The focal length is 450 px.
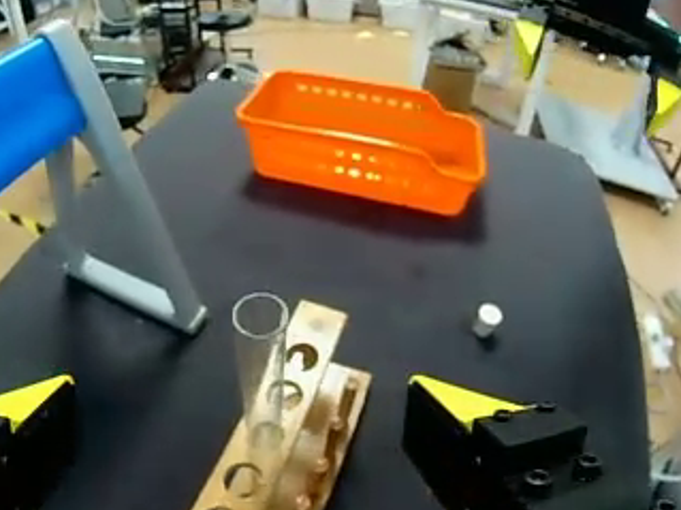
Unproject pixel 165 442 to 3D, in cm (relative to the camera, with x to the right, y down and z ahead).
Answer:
(-12.9, 15.0, 31.4)

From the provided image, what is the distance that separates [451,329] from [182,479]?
0.887 feet

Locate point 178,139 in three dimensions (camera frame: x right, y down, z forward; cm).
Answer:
(-22.8, -16.5, 60.3)

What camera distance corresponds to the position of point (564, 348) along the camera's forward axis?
0.416m

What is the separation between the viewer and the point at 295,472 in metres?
0.302

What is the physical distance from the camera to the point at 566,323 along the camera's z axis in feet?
1.440

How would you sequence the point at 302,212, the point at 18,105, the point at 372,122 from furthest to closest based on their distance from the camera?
the point at 372,122
the point at 302,212
the point at 18,105

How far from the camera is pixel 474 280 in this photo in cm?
47.0

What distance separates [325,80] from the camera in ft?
1.917

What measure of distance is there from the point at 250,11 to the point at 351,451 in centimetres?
257.4

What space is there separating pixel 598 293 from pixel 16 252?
1.777m

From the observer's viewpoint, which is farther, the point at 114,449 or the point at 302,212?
the point at 302,212

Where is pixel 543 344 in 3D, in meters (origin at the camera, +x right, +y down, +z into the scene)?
(0.206, 0.090, 0.418)

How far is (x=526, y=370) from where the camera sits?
0.396 meters

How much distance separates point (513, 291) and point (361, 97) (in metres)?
0.321

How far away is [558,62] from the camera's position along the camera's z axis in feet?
10.849

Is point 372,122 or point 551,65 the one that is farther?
point 551,65

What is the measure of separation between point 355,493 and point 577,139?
234.1 centimetres

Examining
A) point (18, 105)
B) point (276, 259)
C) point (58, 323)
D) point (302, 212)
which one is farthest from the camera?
point (302, 212)

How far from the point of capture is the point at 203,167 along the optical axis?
561 mm

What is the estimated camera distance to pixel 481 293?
1.503ft

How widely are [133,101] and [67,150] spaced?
136.6 cm

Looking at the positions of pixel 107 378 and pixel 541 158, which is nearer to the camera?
pixel 107 378
